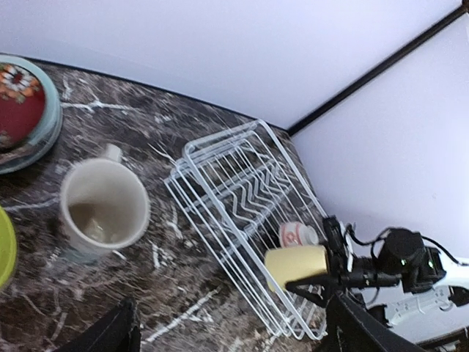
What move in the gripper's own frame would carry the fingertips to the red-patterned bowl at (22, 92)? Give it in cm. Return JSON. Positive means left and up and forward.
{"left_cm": 30.7, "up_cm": 9.2, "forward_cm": 23.2}
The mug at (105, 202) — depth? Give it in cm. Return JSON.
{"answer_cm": 28.4}
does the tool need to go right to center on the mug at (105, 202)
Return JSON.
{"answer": false}
